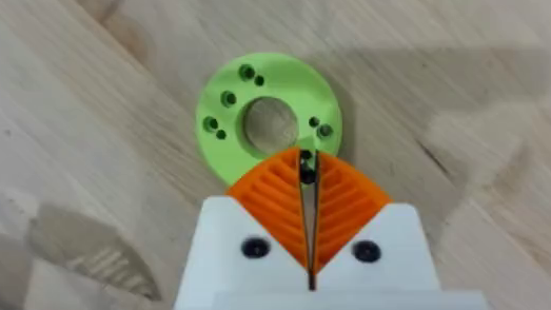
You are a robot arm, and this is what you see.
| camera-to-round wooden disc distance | not in view |
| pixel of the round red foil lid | not in this picture |
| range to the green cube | no green cube in view |
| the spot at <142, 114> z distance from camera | 23.2 cm |
